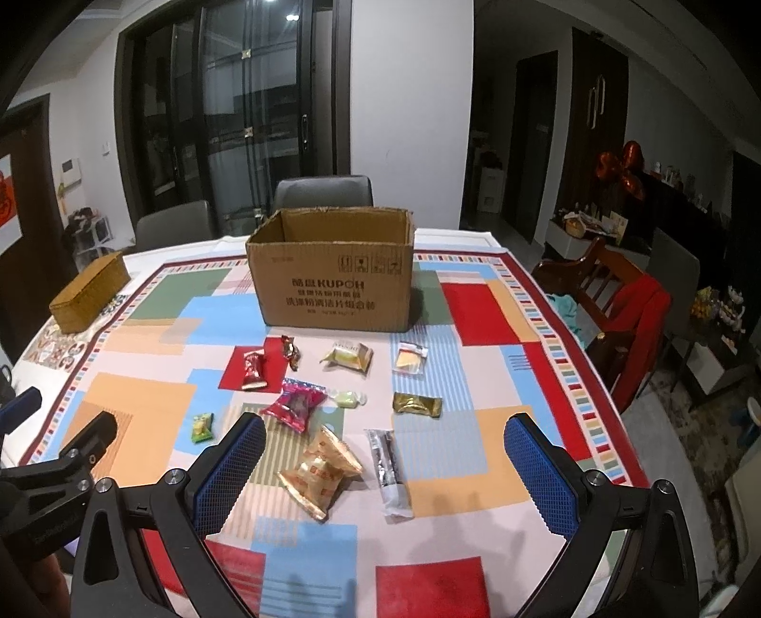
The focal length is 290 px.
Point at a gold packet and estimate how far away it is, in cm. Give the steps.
Pixel: (416, 405)
Edge pixels: (393, 402), (442, 408)
Apparent span = sqrt((442 - 393)^2 + (408 - 402)^2) = 49 px
Actual span ≈ 6.0 cm
Depth = focal length * actual span / apparent span = 290 * 6.0 / 49 = 35.5 cm
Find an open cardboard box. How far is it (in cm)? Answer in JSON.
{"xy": [333, 290], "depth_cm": 40.5}
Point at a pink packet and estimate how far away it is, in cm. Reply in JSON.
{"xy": [295, 404], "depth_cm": 31.7}
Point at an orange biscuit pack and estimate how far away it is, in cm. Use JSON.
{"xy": [321, 471], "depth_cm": 24.3}
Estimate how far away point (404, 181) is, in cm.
138.2
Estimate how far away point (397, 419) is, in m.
0.334
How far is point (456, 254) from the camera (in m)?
0.687
